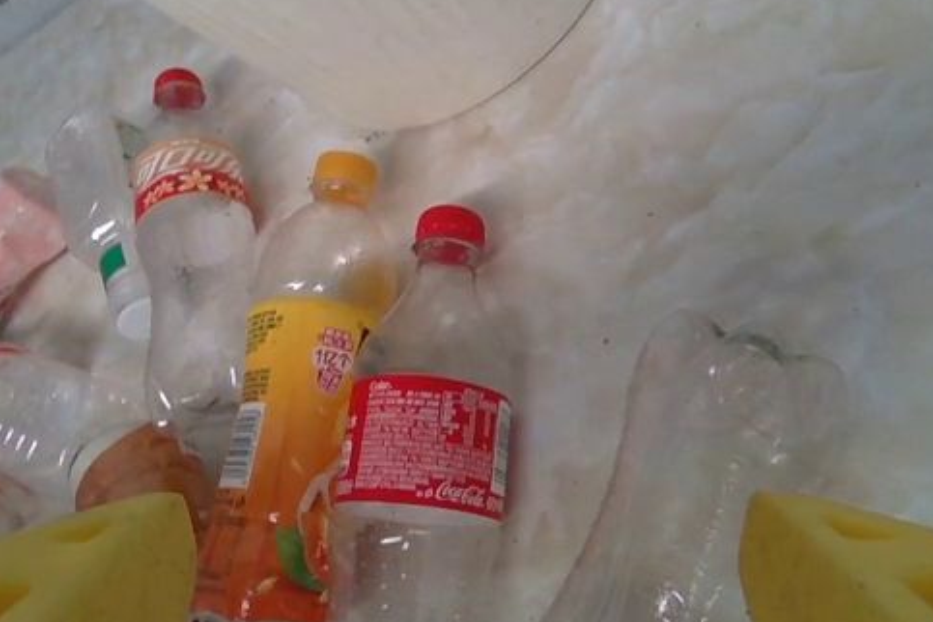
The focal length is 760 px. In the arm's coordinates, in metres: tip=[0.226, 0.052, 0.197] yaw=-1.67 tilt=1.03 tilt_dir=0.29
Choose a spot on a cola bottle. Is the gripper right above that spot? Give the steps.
Cola bottle: pixel (424, 464)
Spot straight below the gripper: (789, 582)
Gap right in the image ≈ -0.102 m
Gap up in the image ≈ 0.039 m
Image right, in the arm's axes = (cos(yaw), sin(yaw)) = (cos(-1.67), sin(-1.67)) = (-0.099, -0.995)
Image up, in the arm's axes = (-sin(yaw), cos(yaw)) = (0.995, -0.099)
Move = gap right × image right + gap up × image up = -0.102 × (-0.099, -0.995) + 0.039 × (0.995, -0.099) = (0.049, 0.098) m
New position = tip + move = (0.226, 0.052) + (0.049, 0.098) = (0.275, 0.150) m
Length of the move = √(0.049² + 0.098²) = 0.110 m
Lined up (within 0.02 m)? 0.110 ≥ 0.02, so no
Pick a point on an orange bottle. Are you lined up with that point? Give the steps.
Orange bottle: pixel (298, 387)
Spot straight below the gripper: (789, 582)
Gap right in the image ≈ -0.160 m
Gap up in the image ≈ 0.074 m
Image right, in the arm's axes = (cos(yaw), sin(yaw)) = (cos(-1.67), sin(-1.67)) = (-0.099, -0.995)
Image up, in the arm's axes = (-sin(yaw), cos(yaw)) = (0.995, -0.099)
Move = gap right × image right + gap up × image up = -0.160 × (-0.099, -0.995) + 0.074 × (0.995, -0.099) = (0.089, 0.152) m
New position = tip + move = (0.226, 0.052) + (0.089, 0.152) = (0.315, 0.204) m
Length of the move = √(0.089² + 0.152²) = 0.176 m
Lined up (within 0.02 m)? 0.176 ≥ 0.02, so no
